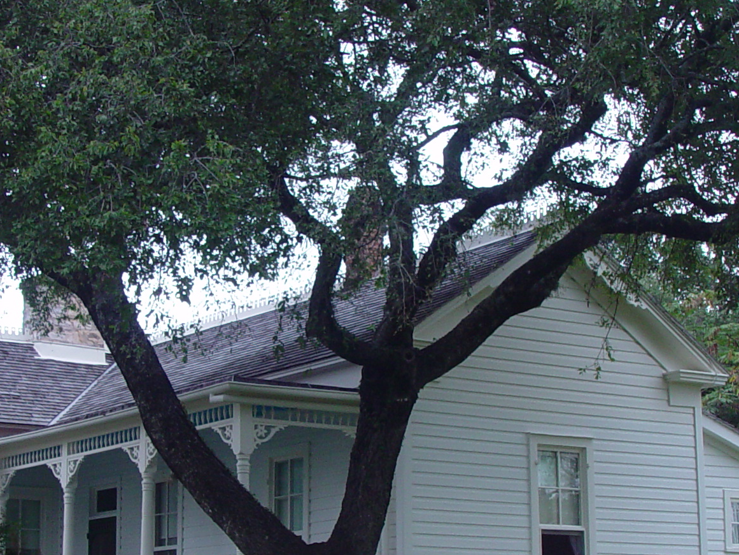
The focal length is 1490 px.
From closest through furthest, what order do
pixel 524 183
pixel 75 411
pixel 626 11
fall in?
pixel 626 11 → pixel 524 183 → pixel 75 411

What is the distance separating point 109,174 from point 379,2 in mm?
2723

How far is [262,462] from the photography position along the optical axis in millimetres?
17678

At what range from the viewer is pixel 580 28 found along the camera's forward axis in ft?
37.9

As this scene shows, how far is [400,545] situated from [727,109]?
235 inches

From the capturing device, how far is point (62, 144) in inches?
429

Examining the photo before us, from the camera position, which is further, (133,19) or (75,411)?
(75,411)

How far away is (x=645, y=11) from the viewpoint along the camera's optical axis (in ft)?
37.1

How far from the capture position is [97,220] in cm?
1066

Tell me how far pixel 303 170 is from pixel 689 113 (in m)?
3.39

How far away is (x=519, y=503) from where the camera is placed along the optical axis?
1728cm

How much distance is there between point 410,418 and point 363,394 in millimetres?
2314

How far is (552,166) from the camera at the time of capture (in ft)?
45.6

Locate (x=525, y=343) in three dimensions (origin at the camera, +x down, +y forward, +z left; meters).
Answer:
(0.80, 17.84, -1.86)

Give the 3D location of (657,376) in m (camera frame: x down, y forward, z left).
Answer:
(1.26, 18.98, -3.65)

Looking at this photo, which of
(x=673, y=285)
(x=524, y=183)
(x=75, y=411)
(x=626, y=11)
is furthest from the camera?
(x=75, y=411)

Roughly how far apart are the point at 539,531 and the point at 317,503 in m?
2.64

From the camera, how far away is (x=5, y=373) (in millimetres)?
24331

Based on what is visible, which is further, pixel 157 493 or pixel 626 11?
pixel 157 493

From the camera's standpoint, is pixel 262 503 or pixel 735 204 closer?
pixel 735 204

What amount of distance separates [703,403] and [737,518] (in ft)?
16.3

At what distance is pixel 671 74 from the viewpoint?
1196 centimetres

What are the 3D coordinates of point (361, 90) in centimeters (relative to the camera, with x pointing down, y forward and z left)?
(-153, 1224, 7)
